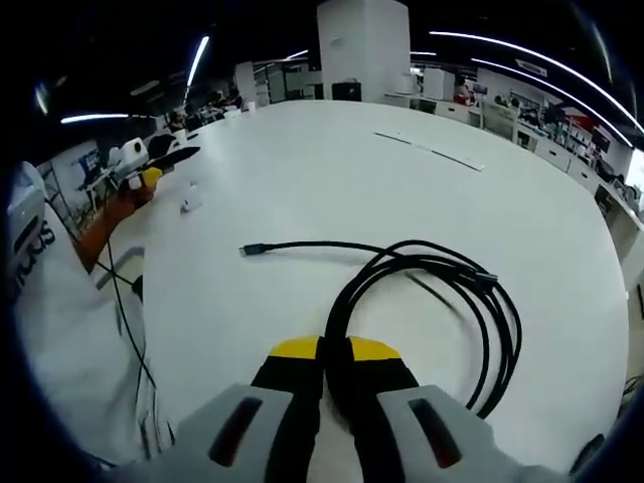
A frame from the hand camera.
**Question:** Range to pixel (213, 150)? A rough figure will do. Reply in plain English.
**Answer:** Close to 579mm.

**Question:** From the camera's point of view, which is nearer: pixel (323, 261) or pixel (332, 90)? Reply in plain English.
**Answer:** pixel (323, 261)

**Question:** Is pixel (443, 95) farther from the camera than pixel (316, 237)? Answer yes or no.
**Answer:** yes

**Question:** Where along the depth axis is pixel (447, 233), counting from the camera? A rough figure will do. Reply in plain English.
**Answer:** About 215mm.

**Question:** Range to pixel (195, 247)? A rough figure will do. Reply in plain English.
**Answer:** Pixel (195, 247) sits about 227mm away.

